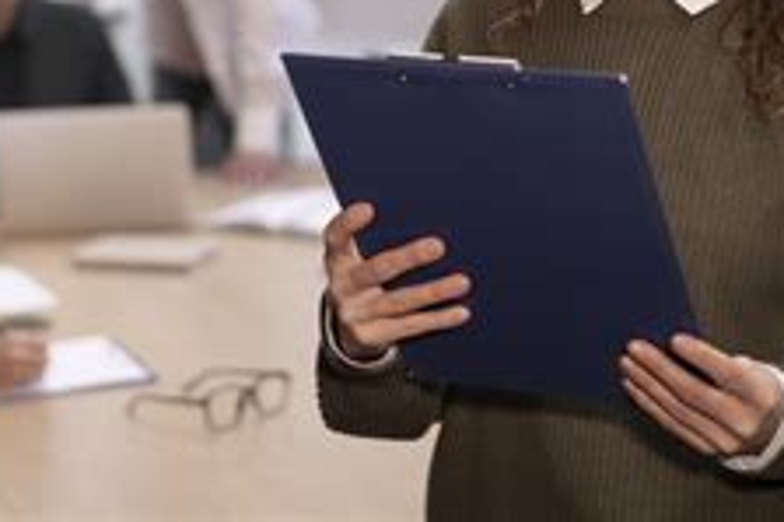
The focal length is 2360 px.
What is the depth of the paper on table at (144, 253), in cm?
365.4
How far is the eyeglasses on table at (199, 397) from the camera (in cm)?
287.3
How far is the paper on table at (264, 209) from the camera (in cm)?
387.7
